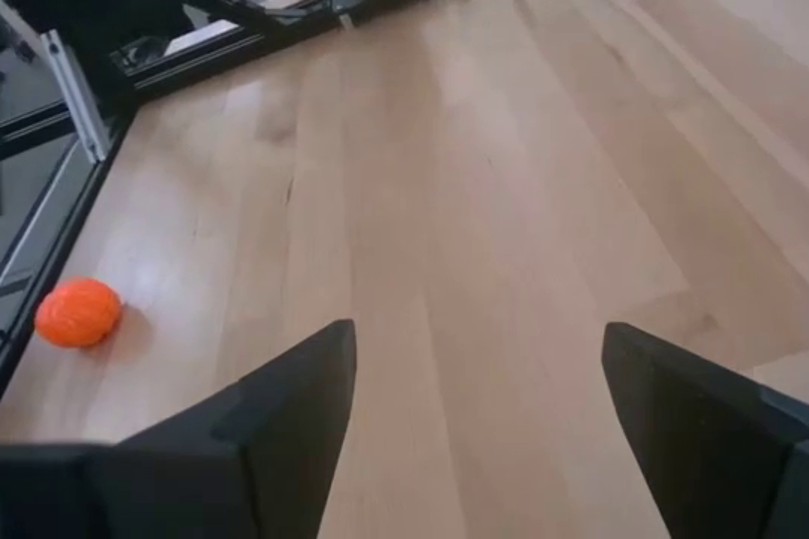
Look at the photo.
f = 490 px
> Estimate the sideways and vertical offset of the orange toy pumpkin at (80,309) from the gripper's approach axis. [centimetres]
26.9cm to the left; 9.4cm down
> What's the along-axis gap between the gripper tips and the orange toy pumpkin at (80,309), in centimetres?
21.6cm
